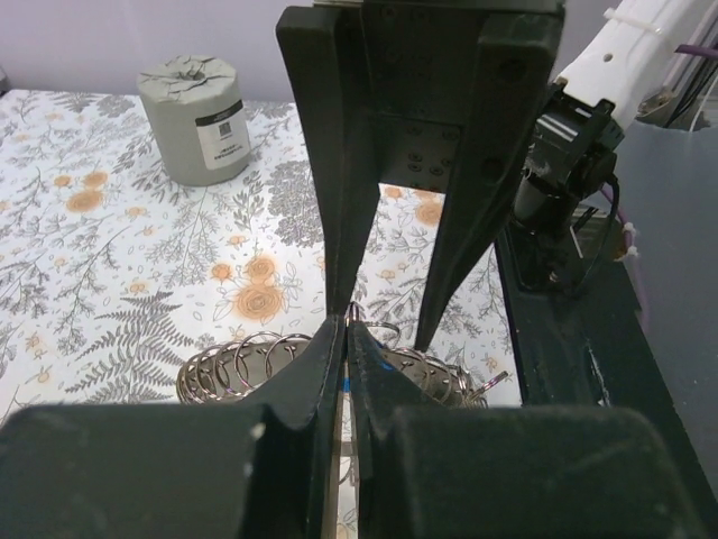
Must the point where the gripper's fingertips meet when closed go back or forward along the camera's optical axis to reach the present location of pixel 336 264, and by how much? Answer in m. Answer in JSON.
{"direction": "forward", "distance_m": 0.031}

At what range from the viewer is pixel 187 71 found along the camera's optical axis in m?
0.487

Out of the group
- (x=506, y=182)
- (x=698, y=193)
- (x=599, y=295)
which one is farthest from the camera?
(x=698, y=193)

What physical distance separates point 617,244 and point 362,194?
0.402m

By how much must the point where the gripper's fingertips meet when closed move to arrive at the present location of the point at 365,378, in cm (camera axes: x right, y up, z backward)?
(0.4, -0.4, 5.9)

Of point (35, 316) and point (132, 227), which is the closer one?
point (35, 316)

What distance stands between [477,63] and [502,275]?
354 millimetres

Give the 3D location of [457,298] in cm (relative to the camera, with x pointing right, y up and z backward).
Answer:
(10.3, -2.4, -42.4)

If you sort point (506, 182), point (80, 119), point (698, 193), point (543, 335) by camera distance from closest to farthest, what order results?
point (506, 182), point (543, 335), point (698, 193), point (80, 119)

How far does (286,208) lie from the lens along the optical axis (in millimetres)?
506

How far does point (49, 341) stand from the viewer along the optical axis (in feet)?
1.270

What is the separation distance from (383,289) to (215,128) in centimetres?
25.4

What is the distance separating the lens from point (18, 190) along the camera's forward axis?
521 mm

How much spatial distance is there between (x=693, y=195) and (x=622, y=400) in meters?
0.333

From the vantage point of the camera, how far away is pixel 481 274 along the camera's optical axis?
1.461 ft

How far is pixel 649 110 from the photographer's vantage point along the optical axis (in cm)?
64.6

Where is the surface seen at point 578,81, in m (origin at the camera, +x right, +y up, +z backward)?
(0.196, 0.165, -0.373)

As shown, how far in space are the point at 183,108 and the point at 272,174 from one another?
0.130 metres

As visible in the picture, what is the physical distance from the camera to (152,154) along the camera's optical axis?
22.51 inches

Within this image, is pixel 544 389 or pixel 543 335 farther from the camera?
pixel 543 335

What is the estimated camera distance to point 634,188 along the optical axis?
1.777 feet

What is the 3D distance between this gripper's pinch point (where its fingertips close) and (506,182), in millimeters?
81

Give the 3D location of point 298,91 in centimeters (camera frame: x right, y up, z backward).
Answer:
(-1.8, 6.4, -15.4)

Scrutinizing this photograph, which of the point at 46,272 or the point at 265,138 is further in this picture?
the point at 265,138

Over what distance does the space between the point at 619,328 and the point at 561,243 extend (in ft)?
0.350

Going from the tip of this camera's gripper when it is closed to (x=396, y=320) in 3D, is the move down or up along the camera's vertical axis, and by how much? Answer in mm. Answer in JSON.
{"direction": "down", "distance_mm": 25}

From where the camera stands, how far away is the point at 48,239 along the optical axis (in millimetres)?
468
